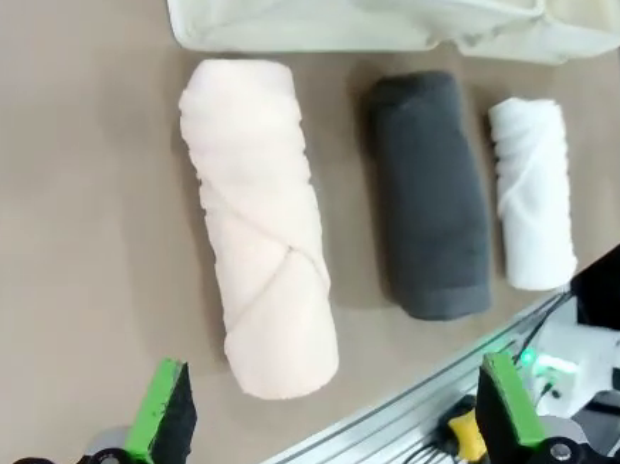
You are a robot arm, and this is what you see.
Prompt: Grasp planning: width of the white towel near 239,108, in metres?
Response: It measures about 0.069 m.

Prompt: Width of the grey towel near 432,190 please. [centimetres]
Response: Close to 8.4 cm.

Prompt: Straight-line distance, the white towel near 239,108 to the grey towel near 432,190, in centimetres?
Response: Roughly 17.6 cm.

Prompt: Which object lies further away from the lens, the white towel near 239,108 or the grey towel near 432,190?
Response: I think the grey towel.

